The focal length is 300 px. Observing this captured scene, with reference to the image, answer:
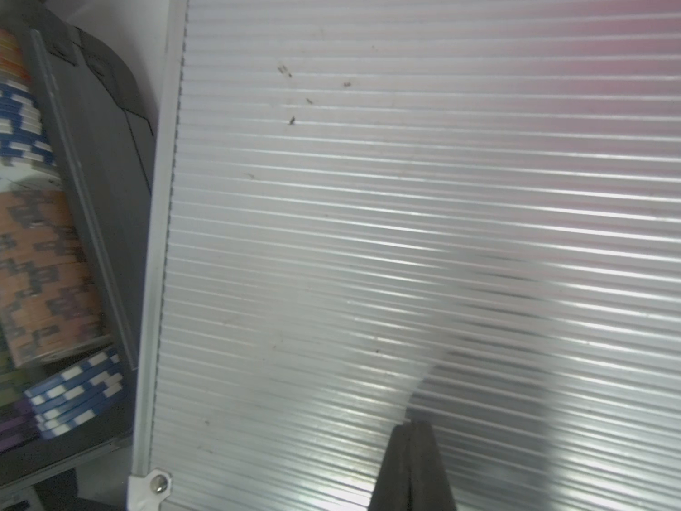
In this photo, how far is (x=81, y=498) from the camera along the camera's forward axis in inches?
7.62

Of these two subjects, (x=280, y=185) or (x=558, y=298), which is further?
(x=280, y=185)

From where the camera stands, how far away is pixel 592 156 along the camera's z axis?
0.237 ft

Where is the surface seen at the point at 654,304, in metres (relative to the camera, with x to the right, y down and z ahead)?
(0.081, 0.012, 0.068)

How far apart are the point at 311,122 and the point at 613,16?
8.6 centimetres

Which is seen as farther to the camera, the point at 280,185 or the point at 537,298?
the point at 280,185

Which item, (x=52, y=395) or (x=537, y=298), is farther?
(x=52, y=395)

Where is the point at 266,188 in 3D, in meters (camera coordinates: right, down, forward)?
(-0.024, -0.021, 0.106)

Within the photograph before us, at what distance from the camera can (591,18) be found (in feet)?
0.234

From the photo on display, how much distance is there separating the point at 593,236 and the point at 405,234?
5.0 centimetres

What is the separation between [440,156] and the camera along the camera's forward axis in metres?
0.086

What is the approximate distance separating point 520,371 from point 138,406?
13.6 centimetres

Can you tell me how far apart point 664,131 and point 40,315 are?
0.224 m

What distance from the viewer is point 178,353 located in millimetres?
120

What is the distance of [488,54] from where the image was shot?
0.081 metres

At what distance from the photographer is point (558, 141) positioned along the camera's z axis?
75mm

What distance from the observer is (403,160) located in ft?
0.295

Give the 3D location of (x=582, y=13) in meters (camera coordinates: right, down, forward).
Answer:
(0.063, -0.059, 0.072)

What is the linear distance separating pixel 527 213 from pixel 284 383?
0.298ft

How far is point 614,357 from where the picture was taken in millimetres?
71

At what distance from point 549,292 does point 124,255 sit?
0.174 m
